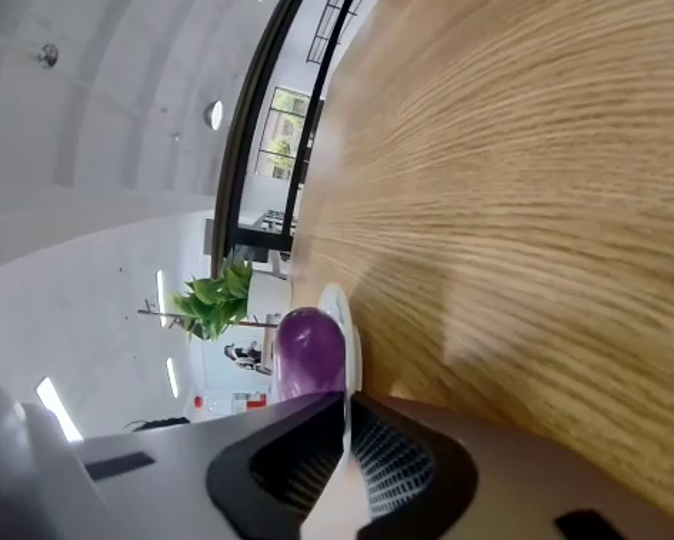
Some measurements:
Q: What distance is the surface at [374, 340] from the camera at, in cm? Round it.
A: About 13 cm
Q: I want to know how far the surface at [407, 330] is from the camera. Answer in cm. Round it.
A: About 10 cm
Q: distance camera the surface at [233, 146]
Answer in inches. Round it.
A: About 23 in
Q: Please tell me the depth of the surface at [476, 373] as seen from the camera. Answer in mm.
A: About 60 mm
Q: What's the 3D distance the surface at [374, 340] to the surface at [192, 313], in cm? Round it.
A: About 43 cm
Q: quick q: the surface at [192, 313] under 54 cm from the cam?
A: Yes
